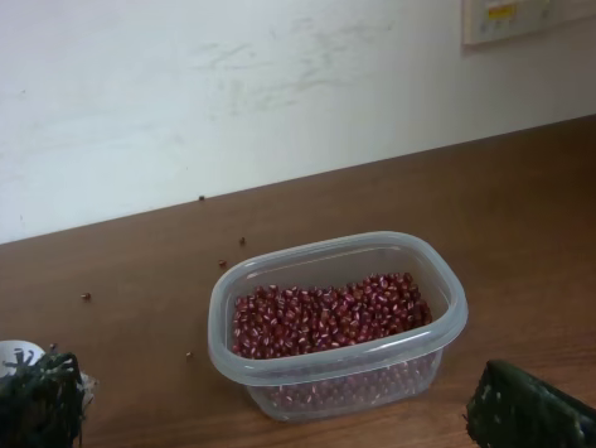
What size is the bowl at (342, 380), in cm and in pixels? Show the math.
Physical size ≈ 15.3 cm
Edges: (209, 352), (465, 301)
Size in pixels = √((465 - 209)² + (352 - 301)²) = 261 px
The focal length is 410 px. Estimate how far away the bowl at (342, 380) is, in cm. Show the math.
Distance from the camera = focal length × physical size / size in pixels = 410 × 15.3 / 261 = 24.0 cm
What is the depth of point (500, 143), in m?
0.61
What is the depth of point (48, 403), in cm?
7.9
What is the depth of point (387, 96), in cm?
58.9
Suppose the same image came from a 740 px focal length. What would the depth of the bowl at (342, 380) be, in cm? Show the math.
Distance from the camera = focal length × physical size / size in pixels = 740 × 15.3 / 261 = 43.4 cm
